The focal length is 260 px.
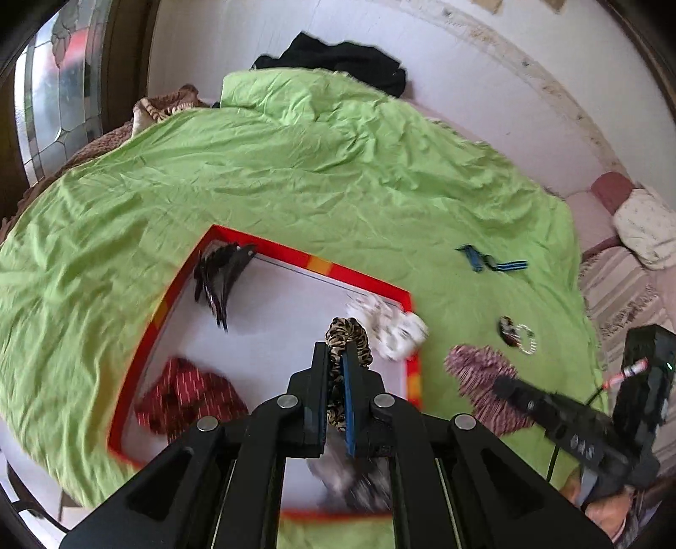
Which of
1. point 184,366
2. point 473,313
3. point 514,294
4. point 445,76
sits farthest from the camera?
point 445,76

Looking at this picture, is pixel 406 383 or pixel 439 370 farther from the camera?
pixel 439 370

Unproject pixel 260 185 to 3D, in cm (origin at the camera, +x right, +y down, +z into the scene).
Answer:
(-12.0, -15.5, 38.1)

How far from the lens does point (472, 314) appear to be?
383 mm

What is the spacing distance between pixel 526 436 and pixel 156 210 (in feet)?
2.032

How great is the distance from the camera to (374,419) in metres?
0.071

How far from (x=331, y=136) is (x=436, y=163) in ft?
0.779

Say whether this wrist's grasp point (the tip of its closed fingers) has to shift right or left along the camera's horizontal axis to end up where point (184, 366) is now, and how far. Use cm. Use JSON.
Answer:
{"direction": "left", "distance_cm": 12.0}

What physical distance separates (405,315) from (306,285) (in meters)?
0.118

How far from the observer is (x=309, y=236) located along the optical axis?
360 millimetres

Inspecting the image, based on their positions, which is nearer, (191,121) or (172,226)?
(172,226)

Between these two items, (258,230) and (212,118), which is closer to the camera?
(258,230)

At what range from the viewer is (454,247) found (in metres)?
0.479

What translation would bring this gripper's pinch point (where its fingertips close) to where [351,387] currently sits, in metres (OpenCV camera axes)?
(0.005, 0.001, -0.047)

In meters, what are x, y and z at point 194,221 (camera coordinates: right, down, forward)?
(-0.183, -0.080, 0.294)

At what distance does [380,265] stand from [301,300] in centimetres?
14.5

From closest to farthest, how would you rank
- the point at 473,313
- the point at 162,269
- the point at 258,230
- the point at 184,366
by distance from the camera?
the point at 184,366 → the point at 162,269 → the point at 258,230 → the point at 473,313

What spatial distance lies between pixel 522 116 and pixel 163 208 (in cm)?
101.5

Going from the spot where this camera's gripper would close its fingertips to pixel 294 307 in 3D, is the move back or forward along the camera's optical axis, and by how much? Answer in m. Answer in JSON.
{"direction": "forward", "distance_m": 0.145}

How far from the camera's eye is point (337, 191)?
1.494ft

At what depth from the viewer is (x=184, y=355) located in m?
0.201

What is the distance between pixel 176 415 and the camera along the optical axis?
0.148 metres

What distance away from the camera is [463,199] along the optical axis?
53.3 centimetres

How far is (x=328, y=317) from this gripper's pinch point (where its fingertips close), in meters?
0.154

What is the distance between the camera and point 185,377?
165 millimetres

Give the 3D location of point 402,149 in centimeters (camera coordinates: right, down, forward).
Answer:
(14.3, -28.6, 49.4)

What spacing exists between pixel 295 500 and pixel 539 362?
48.5cm
